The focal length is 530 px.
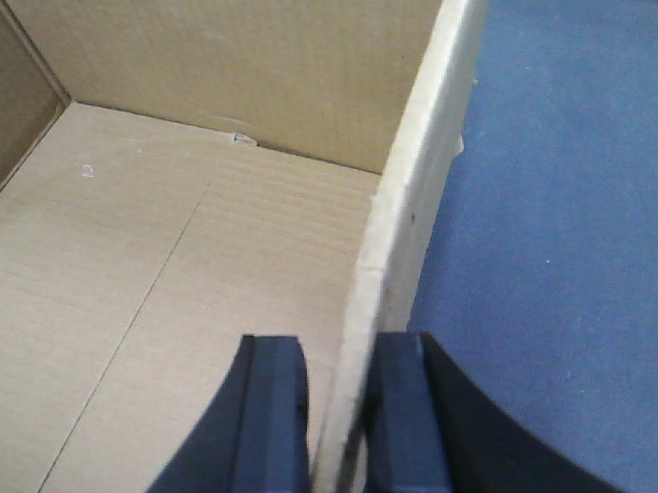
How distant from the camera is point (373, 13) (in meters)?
0.241

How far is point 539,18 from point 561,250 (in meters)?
0.354

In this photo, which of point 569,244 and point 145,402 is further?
point 569,244

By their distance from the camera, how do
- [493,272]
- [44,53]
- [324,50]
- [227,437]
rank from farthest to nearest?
[493,272] > [44,53] > [324,50] > [227,437]

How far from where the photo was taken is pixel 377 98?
29.2cm

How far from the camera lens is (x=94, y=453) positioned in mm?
275

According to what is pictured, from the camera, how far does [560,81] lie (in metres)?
0.625

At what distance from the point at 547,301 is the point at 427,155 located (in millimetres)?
418

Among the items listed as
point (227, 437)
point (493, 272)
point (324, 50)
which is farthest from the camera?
point (493, 272)

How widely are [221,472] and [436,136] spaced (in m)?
0.084

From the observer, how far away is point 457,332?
45.9 cm

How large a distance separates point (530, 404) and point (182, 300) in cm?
29.5

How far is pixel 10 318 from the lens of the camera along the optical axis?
0.320 m

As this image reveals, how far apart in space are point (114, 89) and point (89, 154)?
1.92 inches

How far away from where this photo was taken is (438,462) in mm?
77

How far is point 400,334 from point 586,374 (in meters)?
0.404

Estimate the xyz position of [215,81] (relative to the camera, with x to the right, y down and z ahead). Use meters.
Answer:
(-0.070, -0.102, 0.326)

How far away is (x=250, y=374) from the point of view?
0.313ft

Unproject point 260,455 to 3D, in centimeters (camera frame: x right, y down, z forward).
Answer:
(-1.0, 3.0, 7.7)

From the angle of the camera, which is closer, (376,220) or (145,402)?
(376,220)

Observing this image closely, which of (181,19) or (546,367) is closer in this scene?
(181,19)

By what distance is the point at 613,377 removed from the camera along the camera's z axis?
44.7 centimetres

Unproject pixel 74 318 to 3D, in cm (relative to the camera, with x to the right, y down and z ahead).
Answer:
(-14.9, 4.2, 31.6)
